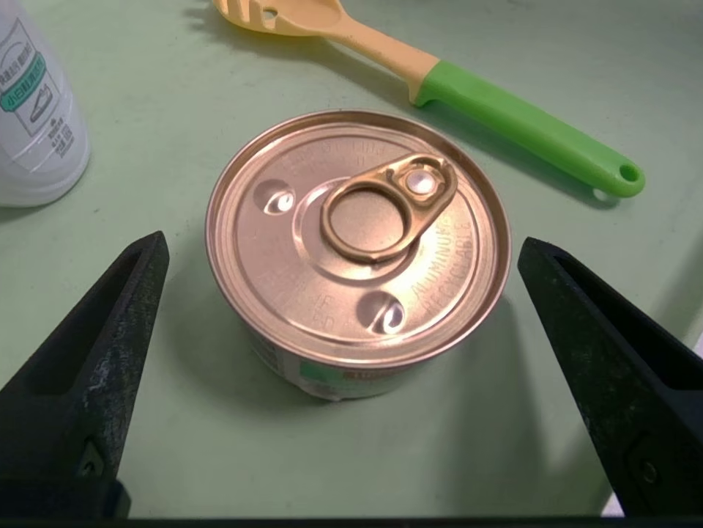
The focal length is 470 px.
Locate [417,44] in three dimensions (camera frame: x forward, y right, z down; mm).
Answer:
(194, 26, -89)

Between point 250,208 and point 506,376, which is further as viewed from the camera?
point 506,376

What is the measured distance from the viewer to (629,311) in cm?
9.6

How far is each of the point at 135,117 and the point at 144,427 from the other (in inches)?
4.26

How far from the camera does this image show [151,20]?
188 millimetres

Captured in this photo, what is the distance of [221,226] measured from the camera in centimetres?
10.1

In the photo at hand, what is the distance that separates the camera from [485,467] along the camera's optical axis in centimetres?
11.6

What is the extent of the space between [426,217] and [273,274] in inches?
1.44

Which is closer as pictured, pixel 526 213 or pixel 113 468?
pixel 113 468

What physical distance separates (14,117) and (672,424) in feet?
0.50

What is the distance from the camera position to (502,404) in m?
0.12

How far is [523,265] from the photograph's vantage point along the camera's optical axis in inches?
4.96

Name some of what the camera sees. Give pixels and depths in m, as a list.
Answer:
- tin can (357,243): 0.104 m

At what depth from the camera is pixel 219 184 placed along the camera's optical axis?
0.339 feet

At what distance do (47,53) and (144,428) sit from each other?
10.5 cm

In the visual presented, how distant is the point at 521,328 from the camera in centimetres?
13.5

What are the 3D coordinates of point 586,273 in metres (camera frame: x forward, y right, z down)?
(0.108, 0.051, 0.002)

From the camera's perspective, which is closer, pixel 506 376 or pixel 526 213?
pixel 506 376
